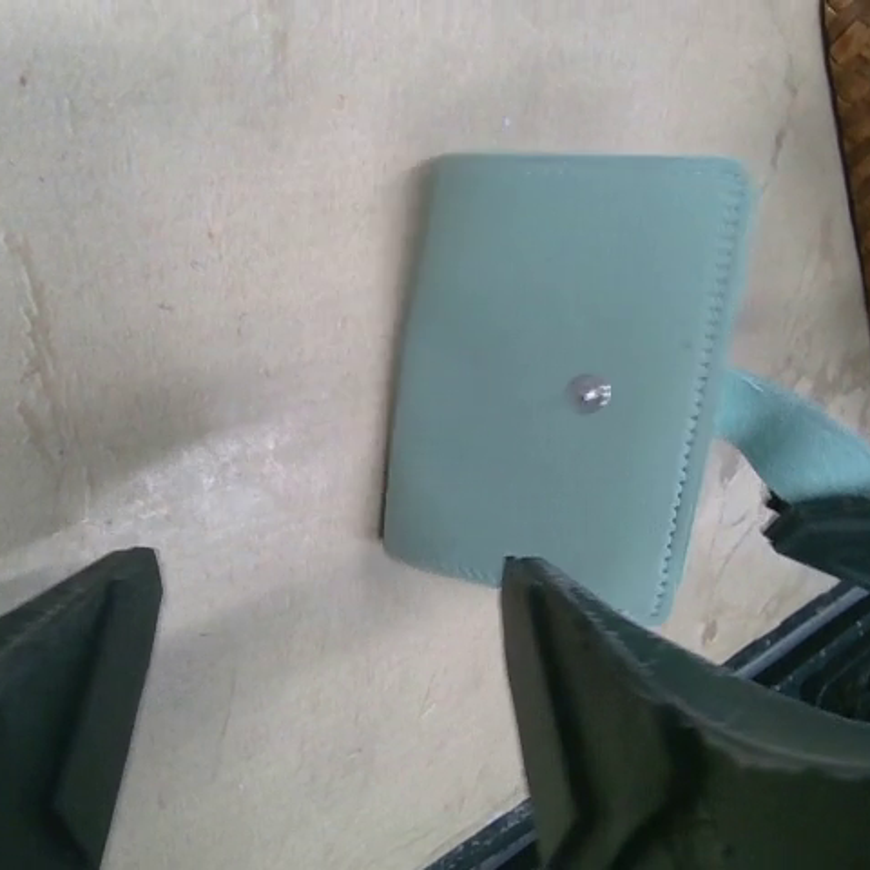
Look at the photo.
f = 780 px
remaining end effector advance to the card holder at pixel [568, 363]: 5.6 cm
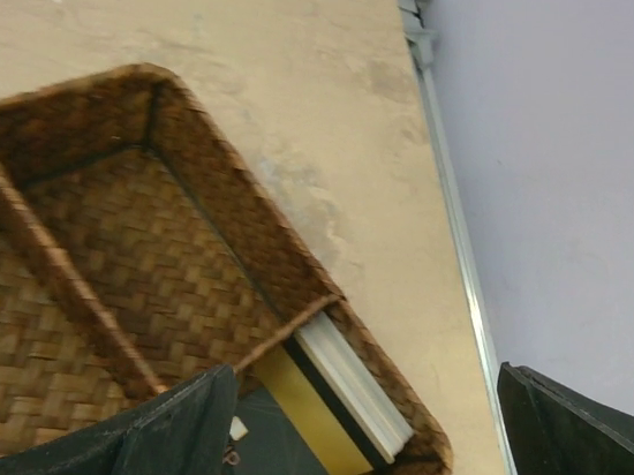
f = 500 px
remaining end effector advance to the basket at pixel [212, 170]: 15.7 cm
